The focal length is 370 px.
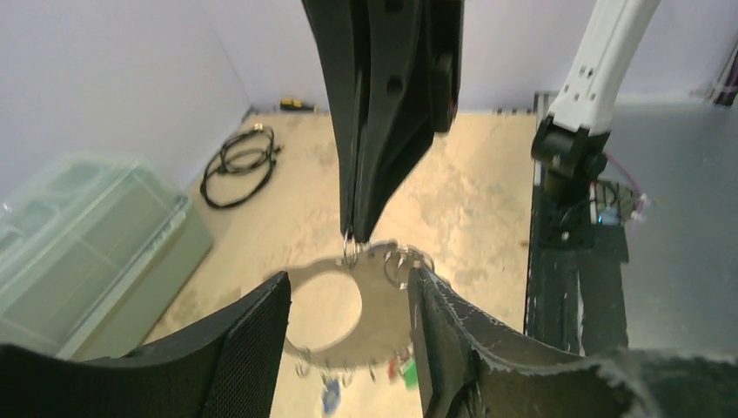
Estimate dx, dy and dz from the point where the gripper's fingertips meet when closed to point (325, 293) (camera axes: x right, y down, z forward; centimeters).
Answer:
(-6.6, 9.9, 41.8)

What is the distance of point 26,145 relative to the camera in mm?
573

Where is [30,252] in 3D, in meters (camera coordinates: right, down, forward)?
(-0.418, 0.048, 0.449)

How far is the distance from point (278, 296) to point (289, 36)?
0.862 metres

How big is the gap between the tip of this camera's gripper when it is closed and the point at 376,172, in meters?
0.057

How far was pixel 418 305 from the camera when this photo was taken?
14.0 centimetres

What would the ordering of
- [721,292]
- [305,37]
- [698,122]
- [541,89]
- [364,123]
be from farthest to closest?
1. [305,37]
2. [541,89]
3. [698,122]
4. [721,292]
5. [364,123]

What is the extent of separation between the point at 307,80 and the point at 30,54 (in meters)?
0.518

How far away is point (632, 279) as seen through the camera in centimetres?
47.7

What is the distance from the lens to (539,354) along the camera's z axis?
6.9cm

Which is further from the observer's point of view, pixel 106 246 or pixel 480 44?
pixel 480 44

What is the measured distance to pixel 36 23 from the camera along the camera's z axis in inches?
22.51

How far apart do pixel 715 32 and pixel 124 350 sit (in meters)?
1.057

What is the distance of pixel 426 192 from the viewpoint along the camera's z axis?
26.33 inches

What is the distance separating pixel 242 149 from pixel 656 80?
865mm

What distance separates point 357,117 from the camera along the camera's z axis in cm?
17.7

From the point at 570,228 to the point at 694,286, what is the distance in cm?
15.5

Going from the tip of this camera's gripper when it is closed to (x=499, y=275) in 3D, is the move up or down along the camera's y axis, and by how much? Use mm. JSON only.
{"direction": "down", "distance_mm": 66}

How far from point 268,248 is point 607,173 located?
581 millimetres

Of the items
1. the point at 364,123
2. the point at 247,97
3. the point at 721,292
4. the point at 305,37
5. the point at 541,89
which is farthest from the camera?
the point at 247,97

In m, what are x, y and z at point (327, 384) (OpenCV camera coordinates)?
(-0.060, 0.220, 0.477)

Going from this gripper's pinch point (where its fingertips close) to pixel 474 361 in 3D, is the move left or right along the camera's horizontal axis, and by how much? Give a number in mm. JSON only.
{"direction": "right", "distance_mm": 27}

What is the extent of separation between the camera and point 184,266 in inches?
24.83

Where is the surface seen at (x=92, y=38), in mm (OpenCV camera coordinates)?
(-492, -302, 645)

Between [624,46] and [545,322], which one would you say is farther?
[545,322]

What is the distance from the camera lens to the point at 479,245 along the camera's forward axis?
0.570 m

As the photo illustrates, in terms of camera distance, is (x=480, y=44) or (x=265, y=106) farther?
(x=265, y=106)
